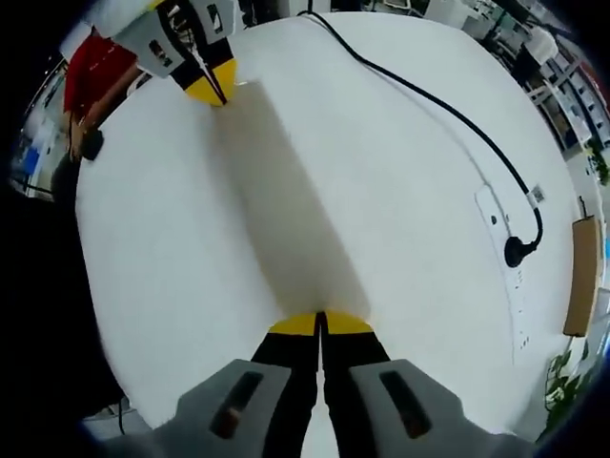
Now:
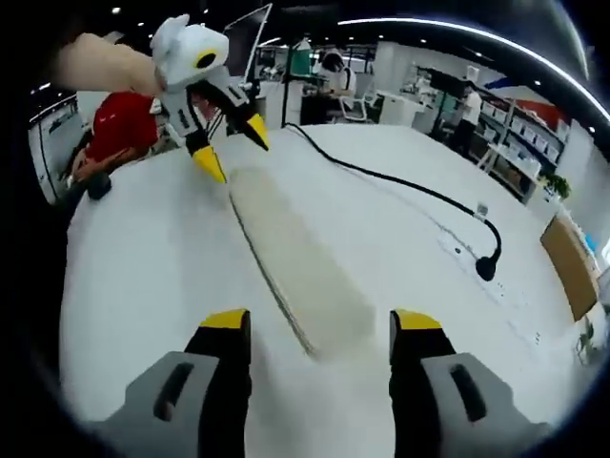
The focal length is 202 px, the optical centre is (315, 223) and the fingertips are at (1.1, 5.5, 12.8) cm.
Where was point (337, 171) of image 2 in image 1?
[368, 76]
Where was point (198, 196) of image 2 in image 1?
[194, 132]
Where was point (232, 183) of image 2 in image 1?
[229, 107]
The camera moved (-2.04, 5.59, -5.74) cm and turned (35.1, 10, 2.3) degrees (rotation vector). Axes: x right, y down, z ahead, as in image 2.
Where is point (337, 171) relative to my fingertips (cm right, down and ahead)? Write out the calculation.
In image 1: (368, 76)
Lens distortion: too large to triangulate
Depth ≈ 34.4 cm
Right of the camera ≈ 3.9 cm
Down from the camera ≈ -9.1 cm
Offset = (right, down, depth) − fingertips = (3.9, -9.1, 34.4) − (1.1, 5.5, 12.8) = (2.8, -14.6, 21.6) cm
Between the fingers? no
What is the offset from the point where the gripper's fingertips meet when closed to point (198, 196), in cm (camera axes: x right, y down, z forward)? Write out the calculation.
In image 1: (194, 132)
Lens distortion: too large to triangulate
Depth ≈ 25.4 cm
Right of the camera ≈ -16.8 cm
Down from the camera ≈ -3.9 cm
Offset = (right, down, depth) − fingertips = (-16.8, -3.9, 25.4) − (1.1, 5.5, 12.8) = (-17.9, -9.4, 12.6) cm
Between the fingers? no
